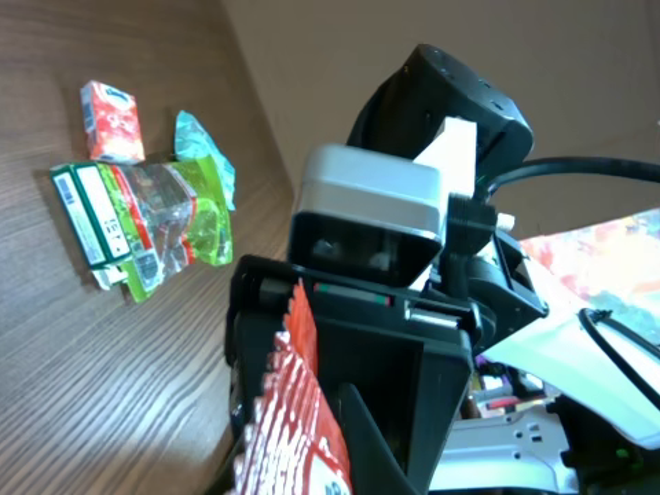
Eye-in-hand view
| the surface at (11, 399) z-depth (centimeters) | 30.4 |
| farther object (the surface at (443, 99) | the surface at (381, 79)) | surface at (381, 79) |
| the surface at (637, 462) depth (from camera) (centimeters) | 34.3 |
